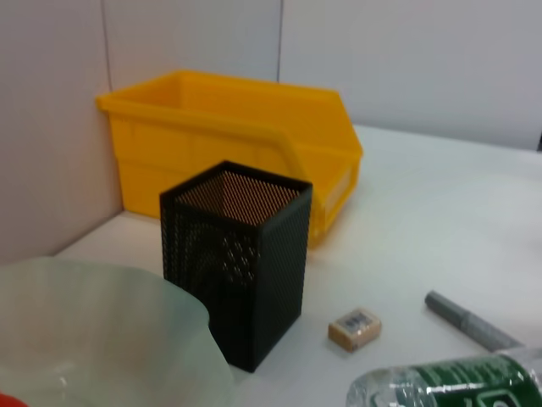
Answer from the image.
depth to pixel (511, 144) - 76.5 centimeters.
direct distance pixel (90, 354)–pixel (527, 17) - 68.0 centimeters.
camera depth of pixel (240, 49) - 69.6 centimeters.
range to pixel (90, 354) - 32.9 centimeters.
front-most of pixel (539, 32), pixel (66, 289) - Pixel (66, 289).
distance from camera to pixel (527, 17) - 69.2 centimeters.
range pixel (240, 49) to pixel (539, 32) - 40.2 centimeters.
distance camera to pixel (512, 344) - 34.2 centimeters.
